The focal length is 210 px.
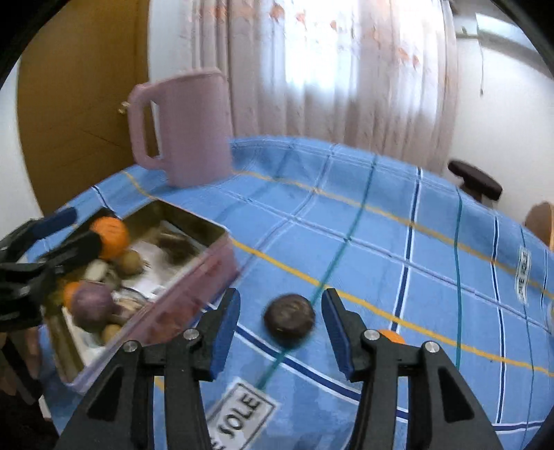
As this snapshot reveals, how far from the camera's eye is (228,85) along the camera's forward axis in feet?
2.48

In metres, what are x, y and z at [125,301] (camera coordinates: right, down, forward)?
(-0.125, 0.052, 0.134)

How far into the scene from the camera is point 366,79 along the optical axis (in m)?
0.94

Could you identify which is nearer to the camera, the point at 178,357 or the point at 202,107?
the point at 178,357

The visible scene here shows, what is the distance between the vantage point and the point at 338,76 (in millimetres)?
900

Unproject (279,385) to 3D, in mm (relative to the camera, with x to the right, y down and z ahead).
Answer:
(0, 103, 123)

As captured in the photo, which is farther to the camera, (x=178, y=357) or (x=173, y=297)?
(x=173, y=297)

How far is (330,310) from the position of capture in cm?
9.8

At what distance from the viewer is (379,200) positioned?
0.29 m

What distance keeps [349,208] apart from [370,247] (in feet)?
0.26

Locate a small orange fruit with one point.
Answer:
(390,335)

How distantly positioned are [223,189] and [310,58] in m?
1.02

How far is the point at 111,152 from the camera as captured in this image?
0.71 meters

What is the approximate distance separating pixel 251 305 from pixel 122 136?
1.05 m

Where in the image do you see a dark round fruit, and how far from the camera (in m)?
(289, 320), 0.144 m

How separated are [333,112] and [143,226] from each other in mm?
1162

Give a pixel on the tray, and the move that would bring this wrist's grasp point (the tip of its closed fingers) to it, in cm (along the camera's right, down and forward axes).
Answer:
(194, 277), offset (-6.7, -0.6, 2.4)

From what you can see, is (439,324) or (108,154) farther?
(108,154)

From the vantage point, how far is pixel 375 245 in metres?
0.23

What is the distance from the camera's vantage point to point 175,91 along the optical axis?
25.4cm
